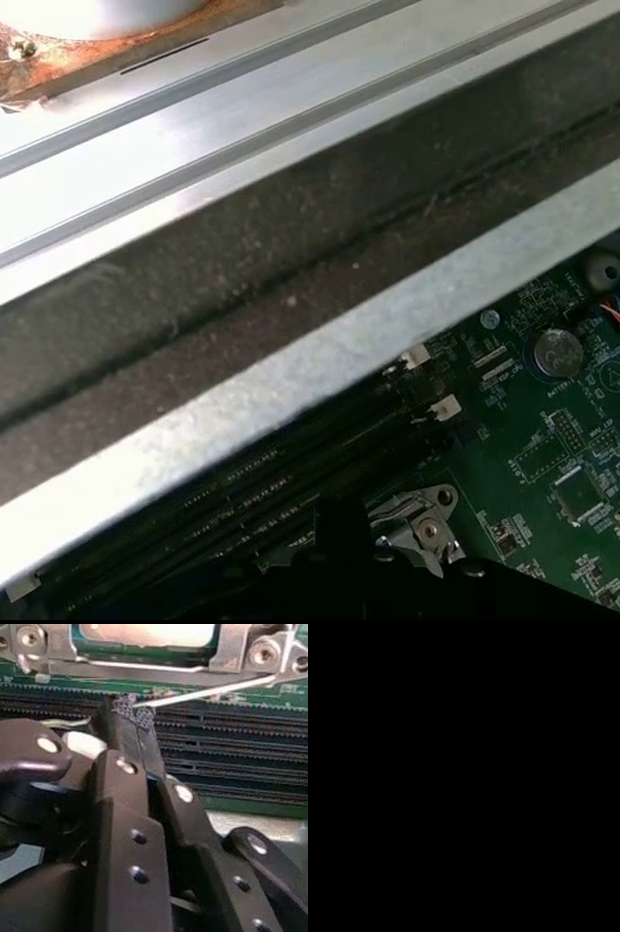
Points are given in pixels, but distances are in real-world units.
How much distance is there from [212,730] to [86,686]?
1.74 inches

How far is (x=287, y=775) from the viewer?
0.188 metres

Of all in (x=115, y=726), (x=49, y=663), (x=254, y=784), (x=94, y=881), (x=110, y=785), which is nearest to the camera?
(x=94, y=881)

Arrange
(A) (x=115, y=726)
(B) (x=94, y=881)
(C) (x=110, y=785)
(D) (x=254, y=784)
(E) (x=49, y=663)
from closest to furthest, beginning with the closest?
(B) (x=94, y=881) < (C) (x=110, y=785) < (A) (x=115, y=726) < (E) (x=49, y=663) < (D) (x=254, y=784)

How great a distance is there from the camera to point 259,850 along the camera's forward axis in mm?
119

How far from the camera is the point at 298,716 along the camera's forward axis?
0.565 feet

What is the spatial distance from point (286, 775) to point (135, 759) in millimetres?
76

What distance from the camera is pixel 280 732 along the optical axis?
0.176 meters

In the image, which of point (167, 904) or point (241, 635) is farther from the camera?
point (241, 635)

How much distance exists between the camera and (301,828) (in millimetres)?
204

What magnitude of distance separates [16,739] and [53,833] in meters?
0.022

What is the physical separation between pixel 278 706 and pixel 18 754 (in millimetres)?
98

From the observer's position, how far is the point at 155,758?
13.6 cm

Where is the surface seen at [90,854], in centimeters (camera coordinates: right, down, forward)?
(-1.1, 1.3, 8.9)

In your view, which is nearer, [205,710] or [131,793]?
[131,793]

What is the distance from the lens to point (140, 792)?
115 millimetres

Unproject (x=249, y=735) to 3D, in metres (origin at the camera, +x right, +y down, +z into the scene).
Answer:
(0.031, -0.014, 0.178)

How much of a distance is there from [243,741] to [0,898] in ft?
0.393

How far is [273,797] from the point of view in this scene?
19.5 cm

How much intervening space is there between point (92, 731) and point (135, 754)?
0.017 metres

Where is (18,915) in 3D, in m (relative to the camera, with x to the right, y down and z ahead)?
(-0.019, 0.020, 0.074)

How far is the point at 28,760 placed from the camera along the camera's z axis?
0.103 meters

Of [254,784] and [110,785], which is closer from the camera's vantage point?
[110,785]
